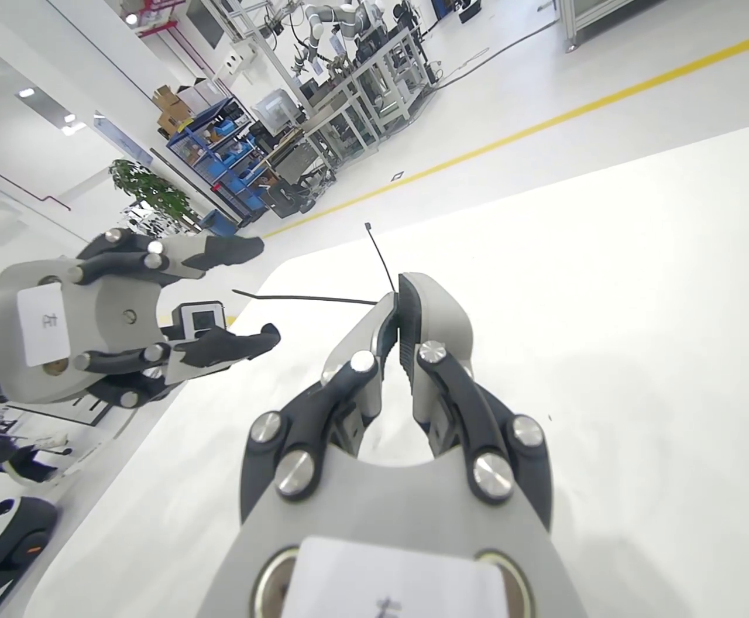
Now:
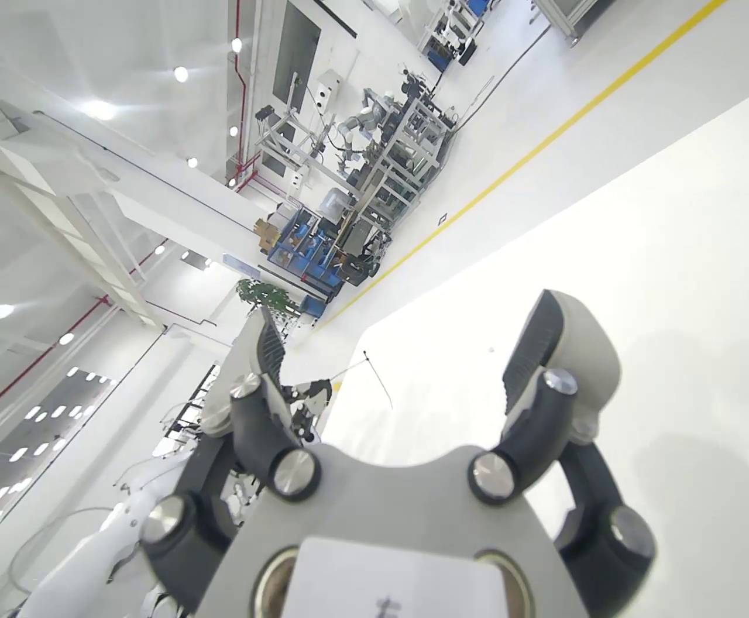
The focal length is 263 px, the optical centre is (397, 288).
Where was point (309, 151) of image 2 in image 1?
[260, 25]
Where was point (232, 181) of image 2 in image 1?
[132, 17]
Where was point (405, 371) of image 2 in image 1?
[332, 317]
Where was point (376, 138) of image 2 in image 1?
[349, 53]
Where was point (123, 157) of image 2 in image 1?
out of view
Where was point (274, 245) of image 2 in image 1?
[180, 130]
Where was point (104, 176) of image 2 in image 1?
out of view
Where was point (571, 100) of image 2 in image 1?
[551, 104]
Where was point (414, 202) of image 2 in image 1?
[372, 148]
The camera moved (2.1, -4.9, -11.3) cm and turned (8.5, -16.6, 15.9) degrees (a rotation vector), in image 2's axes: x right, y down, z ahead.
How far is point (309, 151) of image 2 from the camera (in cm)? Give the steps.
Same point in image 1: (260, 25)
Lens distortion: small
Without the rotation = (260, 25) rotated by (-8.5, 16.6, -15.9) degrees = (309, 144)
Shift in y = 144 − 151 = -7 px, too small to triangulate
Depth by eye ≈ 436.2 cm
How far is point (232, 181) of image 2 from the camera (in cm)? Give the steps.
Same point in image 1: (132, 17)
Lens distortion: small
Without the rotation = (132, 17) rotated by (-8.5, 16.6, -15.9) degrees = (231, 178)
Shift in y = 178 − 181 = -3 px, too small to triangulate
Depth by eye ≈ 720.8 cm
